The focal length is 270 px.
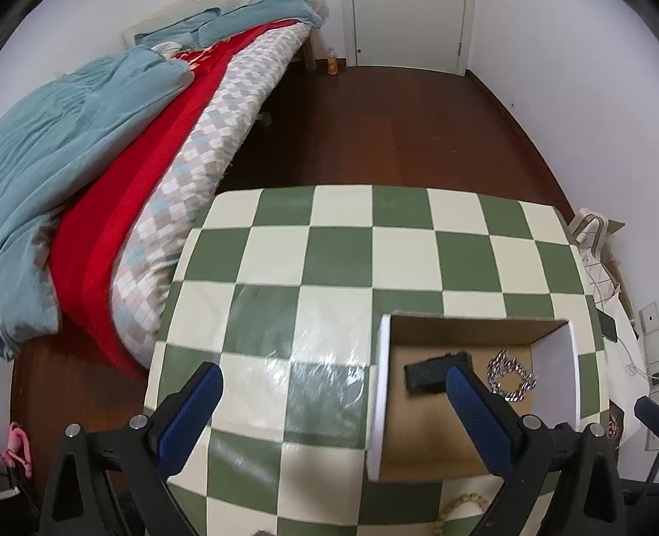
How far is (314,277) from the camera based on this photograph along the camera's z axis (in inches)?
11.35

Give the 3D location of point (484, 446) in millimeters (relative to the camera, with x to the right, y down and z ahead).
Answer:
(51, 58, 65)

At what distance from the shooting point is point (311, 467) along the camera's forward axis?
194mm

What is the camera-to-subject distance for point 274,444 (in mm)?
206

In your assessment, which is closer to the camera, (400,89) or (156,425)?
(156,425)

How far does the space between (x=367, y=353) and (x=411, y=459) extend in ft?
0.36

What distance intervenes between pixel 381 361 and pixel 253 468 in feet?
0.53

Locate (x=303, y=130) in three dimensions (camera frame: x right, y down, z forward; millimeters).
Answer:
(-127, -658, 1183)

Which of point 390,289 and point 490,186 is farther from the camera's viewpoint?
point 490,186

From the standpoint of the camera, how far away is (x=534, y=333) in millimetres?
197

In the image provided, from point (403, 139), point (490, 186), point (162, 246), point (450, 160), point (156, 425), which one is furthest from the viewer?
point (403, 139)

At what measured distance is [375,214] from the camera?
323mm

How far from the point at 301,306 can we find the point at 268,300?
3.7 centimetres

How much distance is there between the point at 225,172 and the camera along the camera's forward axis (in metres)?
0.48

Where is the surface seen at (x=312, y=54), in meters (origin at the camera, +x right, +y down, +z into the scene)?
(-0.125, -1.557, 1.528)

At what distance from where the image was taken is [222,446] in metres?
0.20

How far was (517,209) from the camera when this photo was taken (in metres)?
0.32

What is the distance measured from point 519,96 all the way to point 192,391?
171.8 centimetres

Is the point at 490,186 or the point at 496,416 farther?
the point at 490,186

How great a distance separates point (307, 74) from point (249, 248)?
1.89 metres

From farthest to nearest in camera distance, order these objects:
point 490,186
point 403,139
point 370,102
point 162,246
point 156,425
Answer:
point 370,102 > point 403,139 > point 490,186 > point 162,246 > point 156,425

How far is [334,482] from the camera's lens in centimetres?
18.4

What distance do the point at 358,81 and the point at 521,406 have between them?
6.143 feet
